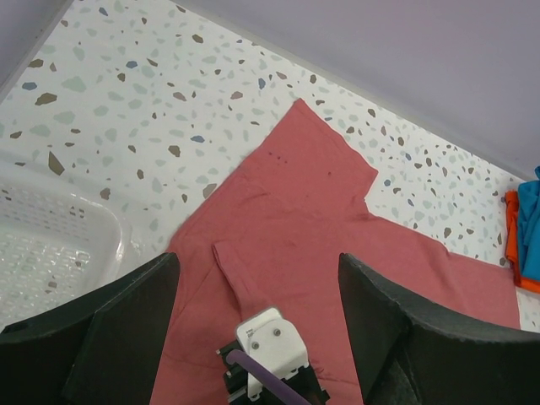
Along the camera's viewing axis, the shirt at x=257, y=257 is 18 in out.
